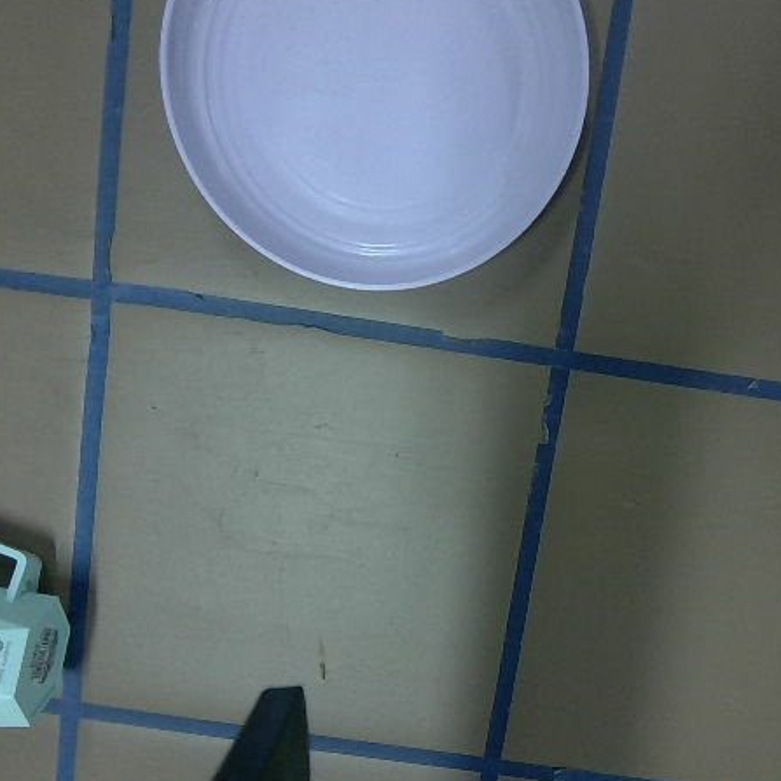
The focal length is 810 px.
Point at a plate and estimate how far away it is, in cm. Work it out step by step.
Pixel: (380, 135)
Edge pixels: (175, 138), (577, 138)
Span in pixels = 577 - 175 = 402 px
True span ≈ 19.2 cm
Distance = focal length × true span / span in pixels = 810 × 19.2 / 402 = 38.7 cm
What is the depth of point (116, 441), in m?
0.435
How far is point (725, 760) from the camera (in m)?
0.471
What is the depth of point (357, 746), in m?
0.467
